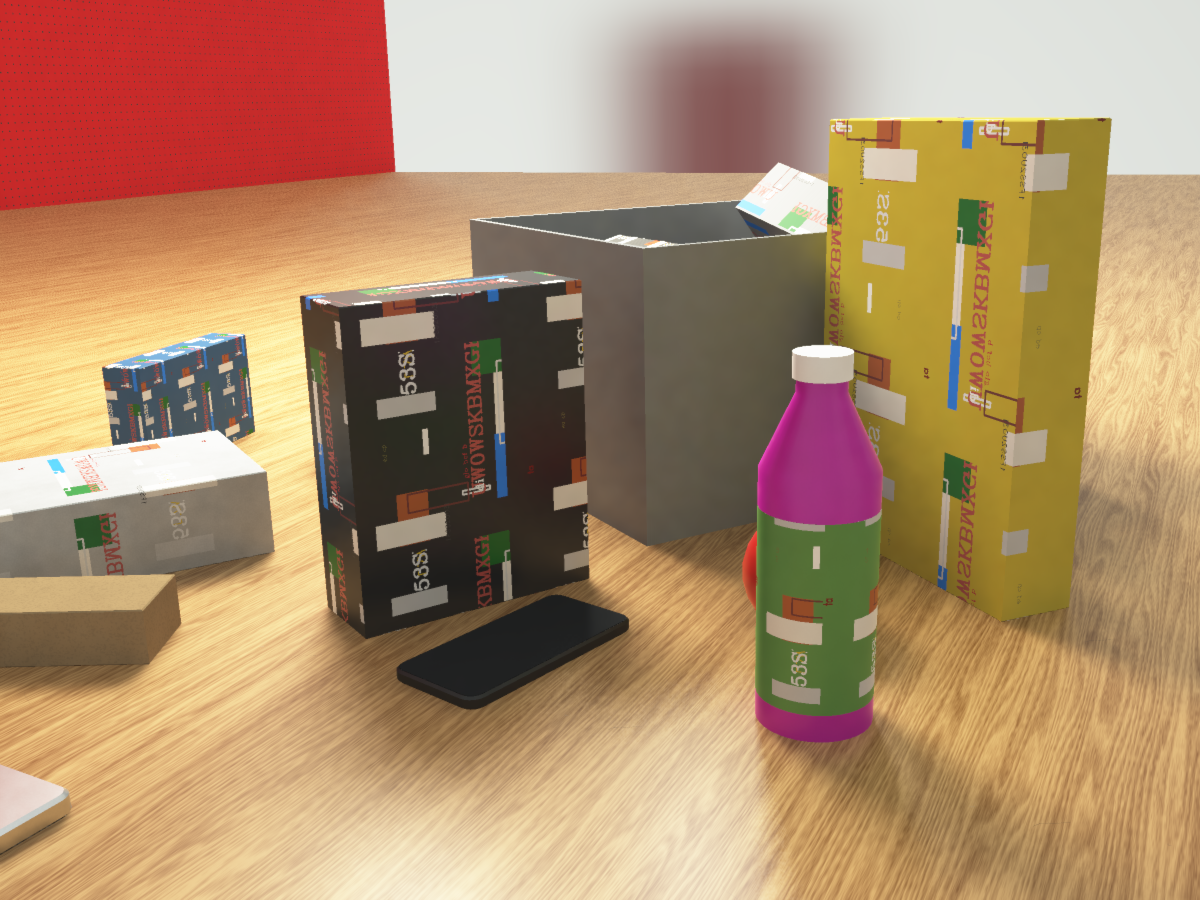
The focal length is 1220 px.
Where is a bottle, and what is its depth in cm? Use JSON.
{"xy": [818, 559], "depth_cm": 59.8}
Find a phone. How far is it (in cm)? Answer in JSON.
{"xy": [511, 651], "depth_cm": 71.9}
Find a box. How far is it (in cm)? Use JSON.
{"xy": [181, 391], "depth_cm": 113.7}
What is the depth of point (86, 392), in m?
1.458
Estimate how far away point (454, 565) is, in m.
0.783
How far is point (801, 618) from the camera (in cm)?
60.9
